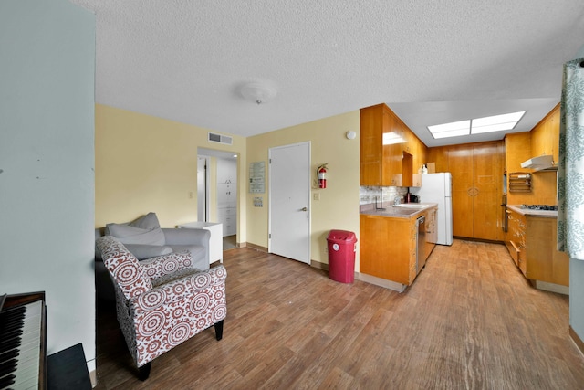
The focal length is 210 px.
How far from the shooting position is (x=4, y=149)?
3.35 ft

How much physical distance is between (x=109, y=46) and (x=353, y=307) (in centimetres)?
315

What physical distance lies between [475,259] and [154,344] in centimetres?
463

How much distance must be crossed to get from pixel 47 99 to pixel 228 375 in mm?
1983

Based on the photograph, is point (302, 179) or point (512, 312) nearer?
point (512, 312)

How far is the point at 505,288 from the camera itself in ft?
8.29

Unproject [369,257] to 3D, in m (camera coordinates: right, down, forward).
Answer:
(1.02, 0.82, 2.71)

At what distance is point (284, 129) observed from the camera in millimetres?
3625

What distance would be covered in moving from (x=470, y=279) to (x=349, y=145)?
96.4 inches

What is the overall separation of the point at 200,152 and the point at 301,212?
2357 mm

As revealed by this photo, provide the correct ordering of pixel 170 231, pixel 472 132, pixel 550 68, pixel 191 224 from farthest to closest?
1. pixel 472 132
2. pixel 191 224
3. pixel 170 231
4. pixel 550 68

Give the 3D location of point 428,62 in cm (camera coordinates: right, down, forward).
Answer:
(116, -113, 175)

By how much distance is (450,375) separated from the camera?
137cm

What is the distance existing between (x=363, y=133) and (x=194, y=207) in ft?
9.61

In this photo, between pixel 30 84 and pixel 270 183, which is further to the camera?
pixel 270 183

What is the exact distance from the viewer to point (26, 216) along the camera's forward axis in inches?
42.4

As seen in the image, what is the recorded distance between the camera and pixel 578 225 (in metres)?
1.35

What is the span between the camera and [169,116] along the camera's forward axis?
3021mm

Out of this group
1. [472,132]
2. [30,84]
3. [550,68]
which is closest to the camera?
[30,84]

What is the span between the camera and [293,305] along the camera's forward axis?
219 cm

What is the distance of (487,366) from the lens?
4.72 ft

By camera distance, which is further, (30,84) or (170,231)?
(170,231)

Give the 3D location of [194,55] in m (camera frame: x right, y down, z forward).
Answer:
(-0.79, -1.14, 1.68)
